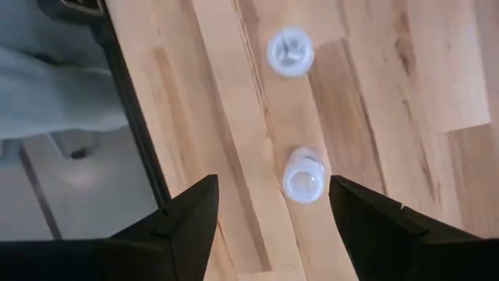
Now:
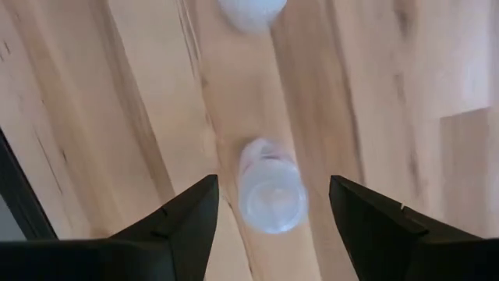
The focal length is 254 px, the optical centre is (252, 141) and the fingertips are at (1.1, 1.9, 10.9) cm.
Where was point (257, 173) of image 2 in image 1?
[294, 166]
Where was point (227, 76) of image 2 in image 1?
[280, 106]
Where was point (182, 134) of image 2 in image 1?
[252, 144]
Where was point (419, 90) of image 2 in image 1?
[424, 112]
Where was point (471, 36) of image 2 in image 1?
[466, 71]
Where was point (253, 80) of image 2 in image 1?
[297, 107]
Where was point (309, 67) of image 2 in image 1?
[336, 97]
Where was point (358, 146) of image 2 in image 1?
[377, 153]
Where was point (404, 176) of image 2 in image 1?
[418, 177]
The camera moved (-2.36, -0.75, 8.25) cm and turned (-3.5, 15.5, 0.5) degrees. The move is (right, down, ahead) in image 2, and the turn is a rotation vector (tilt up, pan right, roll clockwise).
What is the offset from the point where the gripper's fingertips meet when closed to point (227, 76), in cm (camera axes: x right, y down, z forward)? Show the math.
Match in image 1: (280, 106)
Lens distortion: small
Corrected for the turn = (280, 106) rotated by (3.5, -15.5, -0.5) degrees = (210, 90)
Disparity in x = 210 − 227 = -17 px
Pixels from centre = 210 − 252 = -42 px
Depth = (focal length × move right − pixels from centre × move ahead) ÷ disparity = (254 × (-2.36) − (-42) × 8.25) ÷ (-17) = (-599.44 − (-346.5)) ÷ (-17) = -252.94 ÷ (-17) = 14.9 cm
Right of the camera = (x − centre x) × depth ÷ focal length = (227 − 252) × 14.9 ÷ 254 = -1.5 cm
Down from the camera = (y − centre y) × depth ÷ focal length = (76 − 141) × 14.9 ÷ 254 = -3.8 cm
Offset = (right, down, depth) − fingertips = (-1.5, -3.8, 14.9) − (1.1, 1.9, 10.9) = (-2.6, -5.7, 4.0) cm
Between the fingers? no
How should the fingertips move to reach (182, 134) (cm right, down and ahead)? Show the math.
Match in image 1: (252, 144)
Lens distortion: small
Corrected for the turn = (252, 144) rotated by (3.5, -15.5, -0.5) degrees = (181, 129)
Disparity in y = 129 − 134 = -5 px, too small to triangulate
Estimated depth ≈ 16.8 cm
Right of the camera = (x − centre x) × depth ÷ focal length = (182 − 252) × 16.8 ÷ 254 = -4.6 cm
Down from the camera = (y − centre y) × depth ÷ focal length = (134 − 141) × 16.8 ÷ 254 = -0.5 cm
Offset = (right, down, depth) − fingertips = (-4.6, -0.5, 16.8) − (1.1, 1.9, 10.9) = (-5.7, -2.4, 5.9) cm
Between the fingers? no
